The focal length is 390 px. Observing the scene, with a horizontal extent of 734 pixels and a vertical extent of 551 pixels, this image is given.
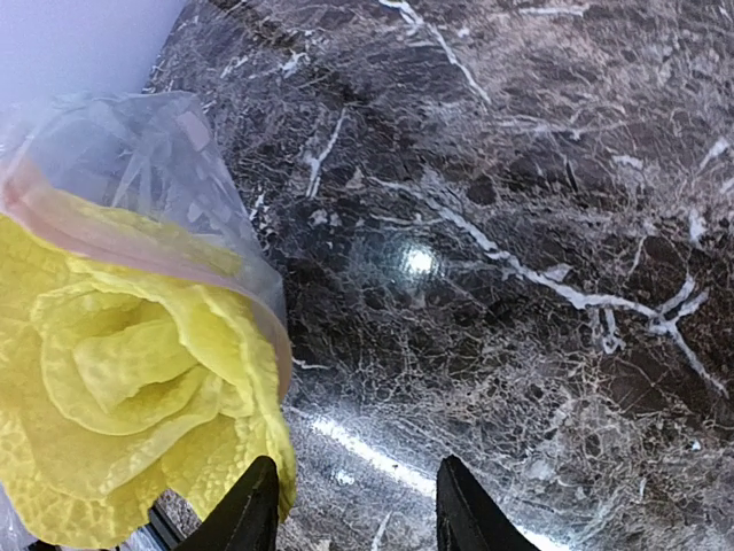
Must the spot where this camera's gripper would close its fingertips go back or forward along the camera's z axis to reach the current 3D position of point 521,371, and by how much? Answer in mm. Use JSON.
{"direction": "forward", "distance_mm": 81}

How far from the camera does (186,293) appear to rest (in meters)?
0.09

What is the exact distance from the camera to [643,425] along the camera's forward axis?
5.35 inches

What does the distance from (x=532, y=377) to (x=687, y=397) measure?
78 millimetres

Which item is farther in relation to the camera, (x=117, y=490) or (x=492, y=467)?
(x=492, y=467)

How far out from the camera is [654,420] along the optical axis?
0.437ft

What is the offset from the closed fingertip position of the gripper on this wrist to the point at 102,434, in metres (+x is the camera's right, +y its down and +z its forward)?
(-0.090, 0.004, 0.017)

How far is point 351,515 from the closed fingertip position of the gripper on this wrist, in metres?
0.15

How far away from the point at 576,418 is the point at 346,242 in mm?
165

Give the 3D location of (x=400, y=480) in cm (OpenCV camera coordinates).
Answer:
(2.5, 11.4, 19.9)

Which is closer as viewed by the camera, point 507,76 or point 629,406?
point 629,406

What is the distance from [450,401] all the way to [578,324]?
2.97 inches

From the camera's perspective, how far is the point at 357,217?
0.800 ft

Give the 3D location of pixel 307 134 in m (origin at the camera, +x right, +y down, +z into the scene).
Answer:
(-0.037, -0.106, 0.282)

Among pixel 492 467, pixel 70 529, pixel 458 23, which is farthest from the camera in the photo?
pixel 458 23

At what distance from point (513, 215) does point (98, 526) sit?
8.93 inches

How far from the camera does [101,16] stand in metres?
0.47

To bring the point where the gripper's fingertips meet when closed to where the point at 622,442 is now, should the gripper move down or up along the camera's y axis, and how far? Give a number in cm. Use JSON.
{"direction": "down", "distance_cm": 2.4}

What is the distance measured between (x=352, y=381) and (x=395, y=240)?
0.09 meters

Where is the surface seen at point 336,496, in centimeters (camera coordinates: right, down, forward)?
(-1.2, 13.8, 22.0)

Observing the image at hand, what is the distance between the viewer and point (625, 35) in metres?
0.16

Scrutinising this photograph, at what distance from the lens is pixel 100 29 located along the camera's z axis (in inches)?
18.76

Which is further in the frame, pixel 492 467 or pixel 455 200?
pixel 455 200

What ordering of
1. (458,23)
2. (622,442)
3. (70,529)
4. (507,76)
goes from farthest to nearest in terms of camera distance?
1. (458,23)
2. (507,76)
3. (622,442)
4. (70,529)

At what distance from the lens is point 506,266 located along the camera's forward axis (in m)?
0.19

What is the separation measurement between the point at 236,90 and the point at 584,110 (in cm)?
32.0

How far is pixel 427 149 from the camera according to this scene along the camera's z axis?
0.730 ft
